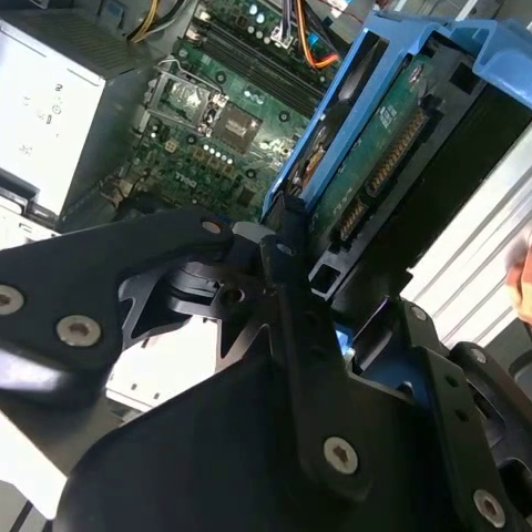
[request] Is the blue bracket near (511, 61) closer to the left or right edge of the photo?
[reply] Right
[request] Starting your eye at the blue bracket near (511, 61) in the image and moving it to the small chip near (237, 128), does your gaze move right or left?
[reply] Left
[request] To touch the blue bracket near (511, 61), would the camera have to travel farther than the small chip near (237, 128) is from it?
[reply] No
